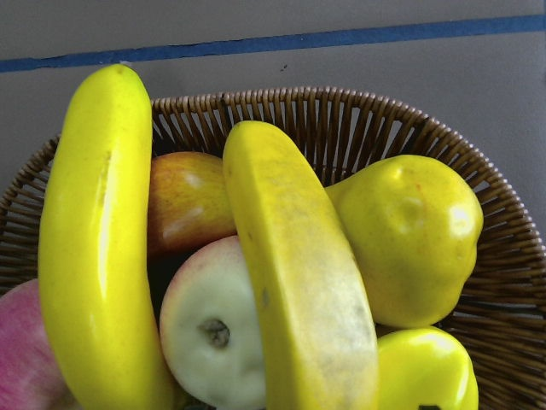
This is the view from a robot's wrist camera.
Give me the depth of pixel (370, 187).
6.5 in

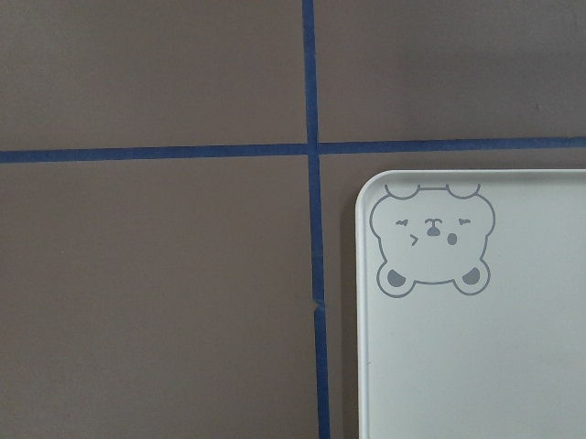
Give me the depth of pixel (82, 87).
14.1 in

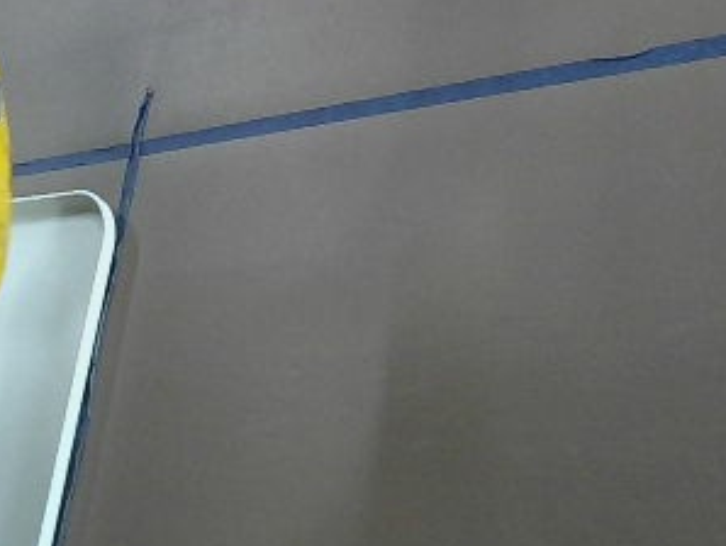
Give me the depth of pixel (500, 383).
19.2 in

